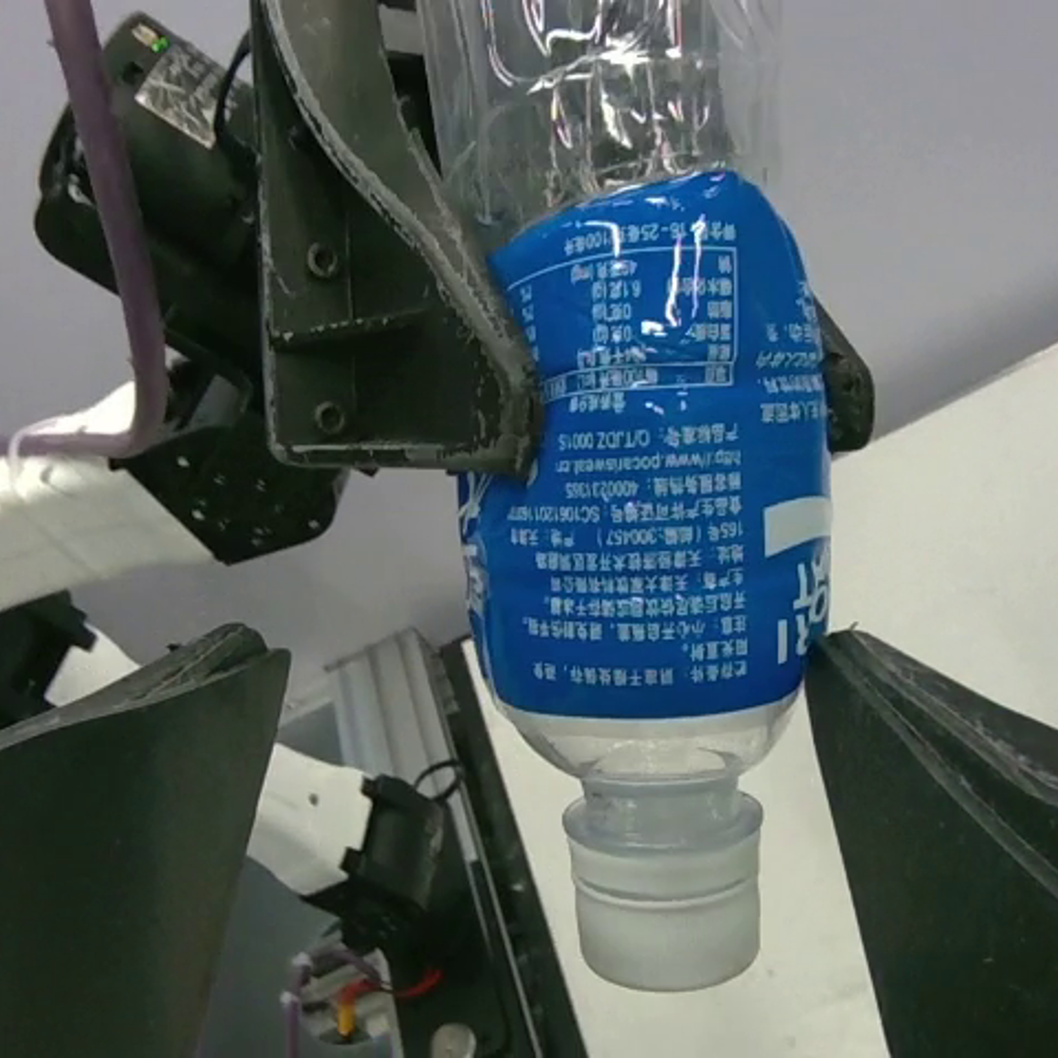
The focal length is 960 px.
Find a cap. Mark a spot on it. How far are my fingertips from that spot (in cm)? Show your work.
Where the fingertips would meet: pixel (540, 645), depth ≈ 14.9 cm
Cap: pixel (666, 902), depth ≈ 14.0 cm
Ahead = object depth - fingertip depth = 14.0 - 14.9 = -0.9 cm
Right of the fingertips ≈ 1.9 cm
Down from the fingertips ≈ 3.7 cm
Distance = √(ahead² + right² + down²) = √((-0.9)² + 1.9² + 3.7²) = 4.3 cm
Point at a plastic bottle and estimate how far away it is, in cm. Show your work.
Location: (646, 552)
Opposite edges: (461, 503), (824, 475)
Size in the image = √((824 - 461)² + (503 - 475)²) = 364 px
True size ≈ 5.2 cm
Distance from the camera = focal length × true size / size in the image = 960 × 5.2 / 364 = 13.7 cm
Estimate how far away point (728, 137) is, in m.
0.131
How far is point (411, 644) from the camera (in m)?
0.873
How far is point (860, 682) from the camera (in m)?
0.126
